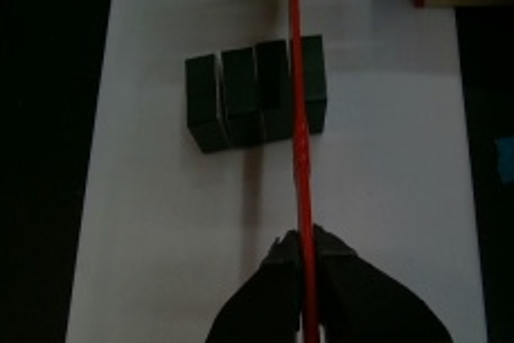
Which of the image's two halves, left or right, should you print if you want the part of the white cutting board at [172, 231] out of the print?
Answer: Right.
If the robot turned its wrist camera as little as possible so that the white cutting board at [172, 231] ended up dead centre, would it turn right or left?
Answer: Left.
